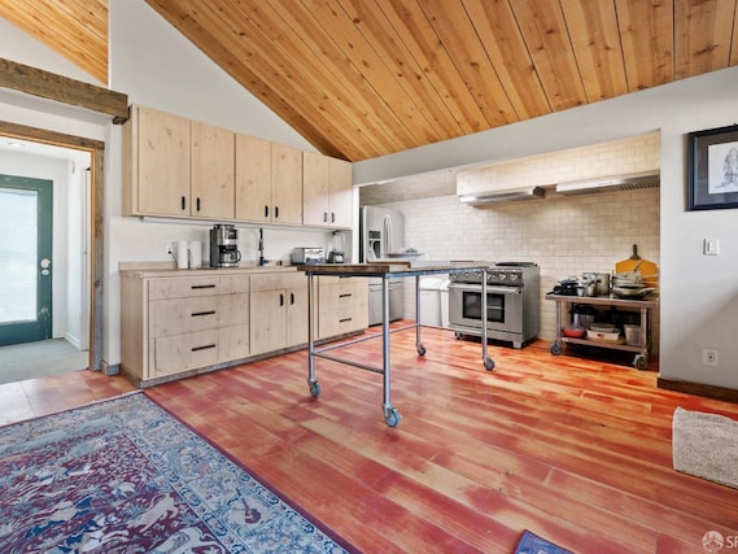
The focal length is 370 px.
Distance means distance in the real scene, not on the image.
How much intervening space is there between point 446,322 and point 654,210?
9.52 feet

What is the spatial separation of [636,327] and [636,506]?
270 cm

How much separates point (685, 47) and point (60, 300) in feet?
24.2

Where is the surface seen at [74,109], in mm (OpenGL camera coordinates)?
(-2572, 1464, -3263)

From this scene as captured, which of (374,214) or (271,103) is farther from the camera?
(374,214)

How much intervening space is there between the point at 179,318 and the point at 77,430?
43.7 inches

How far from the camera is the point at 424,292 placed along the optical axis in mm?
5822

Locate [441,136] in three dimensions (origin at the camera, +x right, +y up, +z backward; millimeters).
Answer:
(843, 1617, -4232)

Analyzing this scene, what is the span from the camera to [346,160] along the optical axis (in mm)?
5244

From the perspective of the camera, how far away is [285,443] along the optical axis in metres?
2.14

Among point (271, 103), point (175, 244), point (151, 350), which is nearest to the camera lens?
point (151, 350)

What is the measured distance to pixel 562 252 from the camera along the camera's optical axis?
4.81 metres

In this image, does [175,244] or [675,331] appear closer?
[675,331]

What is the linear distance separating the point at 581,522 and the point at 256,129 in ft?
15.5

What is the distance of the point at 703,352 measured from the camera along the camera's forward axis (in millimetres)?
2825

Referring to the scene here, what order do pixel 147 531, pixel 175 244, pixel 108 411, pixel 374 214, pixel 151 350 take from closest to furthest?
pixel 147 531 < pixel 108 411 < pixel 151 350 < pixel 175 244 < pixel 374 214

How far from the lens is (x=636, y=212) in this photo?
168 inches

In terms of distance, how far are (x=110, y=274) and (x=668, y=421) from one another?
458 centimetres

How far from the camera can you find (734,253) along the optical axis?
2.67 meters

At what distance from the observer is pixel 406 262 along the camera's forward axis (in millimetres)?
2469

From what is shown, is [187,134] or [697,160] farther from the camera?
[187,134]

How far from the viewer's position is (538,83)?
10.5ft

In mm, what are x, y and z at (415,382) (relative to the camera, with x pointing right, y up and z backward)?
(409, -913, -3189)
